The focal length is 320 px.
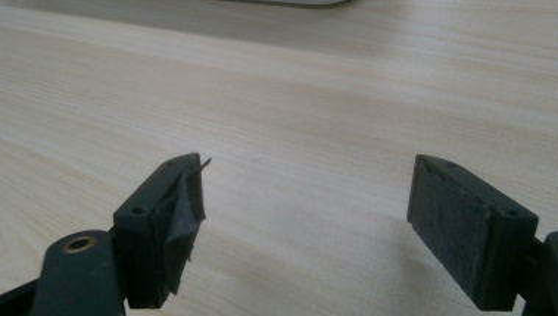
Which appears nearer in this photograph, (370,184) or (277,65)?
(370,184)

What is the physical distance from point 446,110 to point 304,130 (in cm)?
6.6

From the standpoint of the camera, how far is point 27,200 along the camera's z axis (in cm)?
17.0

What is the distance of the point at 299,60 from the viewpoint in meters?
0.176

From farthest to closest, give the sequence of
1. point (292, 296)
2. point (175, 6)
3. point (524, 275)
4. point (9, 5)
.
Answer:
point (9, 5), point (175, 6), point (292, 296), point (524, 275)

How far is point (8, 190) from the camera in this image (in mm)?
176

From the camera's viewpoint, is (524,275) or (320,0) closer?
(524,275)

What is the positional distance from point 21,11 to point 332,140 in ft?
0.946

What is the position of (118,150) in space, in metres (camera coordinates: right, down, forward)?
(-0.087, -0.004, 0.173)

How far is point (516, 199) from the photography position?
0.406 ft

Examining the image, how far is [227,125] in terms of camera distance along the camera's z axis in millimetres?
166

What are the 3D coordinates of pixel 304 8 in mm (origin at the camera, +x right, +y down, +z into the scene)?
(15, -92, 194)

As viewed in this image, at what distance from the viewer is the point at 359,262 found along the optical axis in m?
0.125

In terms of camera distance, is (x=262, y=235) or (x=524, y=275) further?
(x=262, y=235)

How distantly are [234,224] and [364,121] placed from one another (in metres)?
0.077

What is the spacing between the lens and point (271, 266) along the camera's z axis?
13.0 cm

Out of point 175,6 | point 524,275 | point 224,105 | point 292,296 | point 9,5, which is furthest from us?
point 9,5

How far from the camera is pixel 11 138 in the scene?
19.4cm

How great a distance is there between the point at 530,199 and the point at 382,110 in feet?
0.222

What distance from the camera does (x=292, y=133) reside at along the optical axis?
0.514 feet

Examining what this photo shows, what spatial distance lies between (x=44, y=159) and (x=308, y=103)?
15.3 centimetres

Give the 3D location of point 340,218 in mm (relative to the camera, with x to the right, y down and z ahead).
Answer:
(26, 25, 134)
